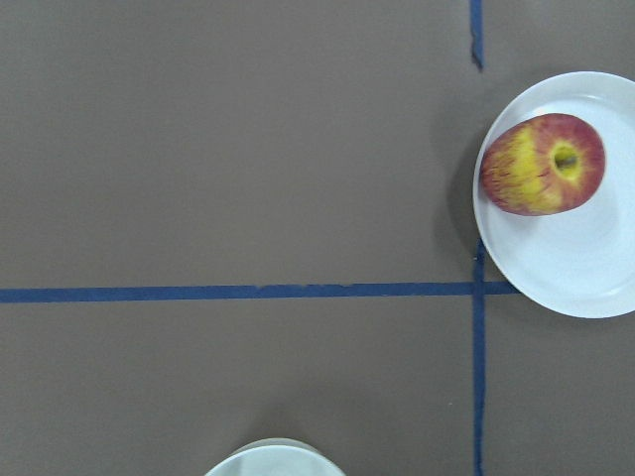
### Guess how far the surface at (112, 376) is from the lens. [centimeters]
32.9

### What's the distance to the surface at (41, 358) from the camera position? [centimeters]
32.6

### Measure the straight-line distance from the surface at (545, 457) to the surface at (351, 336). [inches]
6.9

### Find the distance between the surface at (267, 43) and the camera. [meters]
0.349

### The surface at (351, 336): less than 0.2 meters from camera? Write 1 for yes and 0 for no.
0

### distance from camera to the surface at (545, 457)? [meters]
0.348

